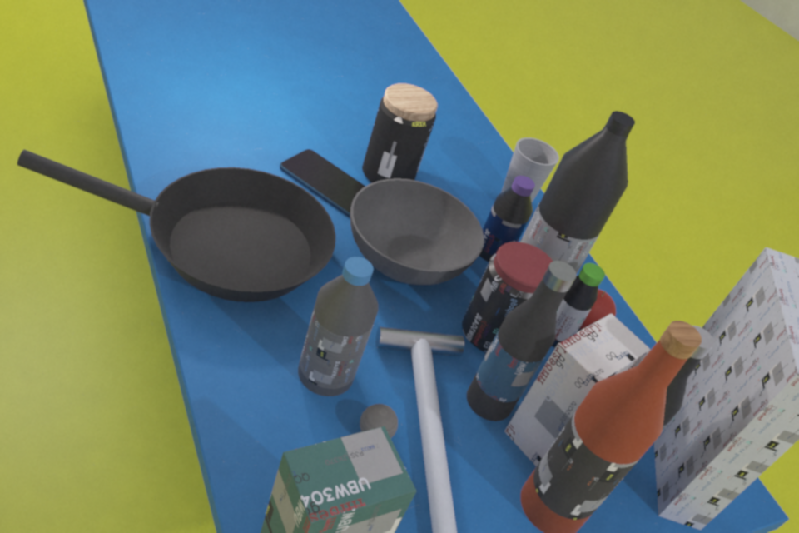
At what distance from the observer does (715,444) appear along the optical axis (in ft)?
2.69

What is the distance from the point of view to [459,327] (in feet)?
3.38

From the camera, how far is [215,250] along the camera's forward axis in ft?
3.32

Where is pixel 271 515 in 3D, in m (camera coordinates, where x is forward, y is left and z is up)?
(0.688, 0.115, -0.223)

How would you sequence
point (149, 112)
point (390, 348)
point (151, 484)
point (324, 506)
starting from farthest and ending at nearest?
point (151, 484), point (149, 112), point (390, 348), point (324, 506)

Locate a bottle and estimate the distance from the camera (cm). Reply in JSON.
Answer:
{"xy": [508, 216], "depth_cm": 108.7}

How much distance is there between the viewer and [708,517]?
0.88 metres

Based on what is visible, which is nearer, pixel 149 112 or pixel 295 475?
pixel 295 475

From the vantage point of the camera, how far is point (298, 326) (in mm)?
961

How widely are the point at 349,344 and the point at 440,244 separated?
337mm

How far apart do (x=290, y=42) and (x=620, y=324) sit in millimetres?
898

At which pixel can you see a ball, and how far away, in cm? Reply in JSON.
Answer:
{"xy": [379, 419], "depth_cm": 84.1}

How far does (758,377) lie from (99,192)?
0.80 m

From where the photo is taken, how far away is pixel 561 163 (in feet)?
3.13

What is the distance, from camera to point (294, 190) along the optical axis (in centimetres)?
108.7

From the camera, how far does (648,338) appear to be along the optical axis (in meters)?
1.12

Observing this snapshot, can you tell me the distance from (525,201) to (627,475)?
0.39 metres

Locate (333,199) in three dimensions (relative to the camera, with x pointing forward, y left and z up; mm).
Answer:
(1144, 99, 100)

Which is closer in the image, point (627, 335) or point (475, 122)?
point (627, 335)
